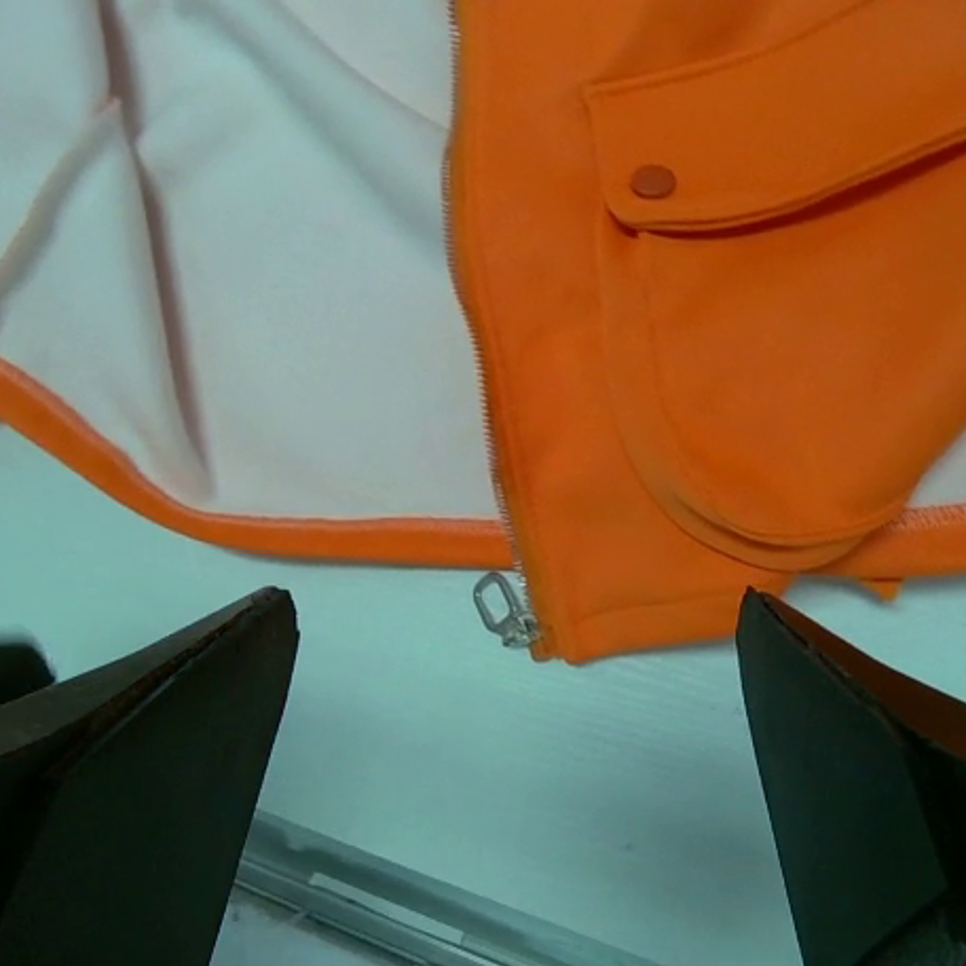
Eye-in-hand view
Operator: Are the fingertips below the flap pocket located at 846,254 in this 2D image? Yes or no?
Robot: Yes
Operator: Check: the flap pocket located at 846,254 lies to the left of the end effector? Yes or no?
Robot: No
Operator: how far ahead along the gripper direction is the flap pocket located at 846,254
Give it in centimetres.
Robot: 15.0 centimetres
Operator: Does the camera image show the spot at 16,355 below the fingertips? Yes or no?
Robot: No
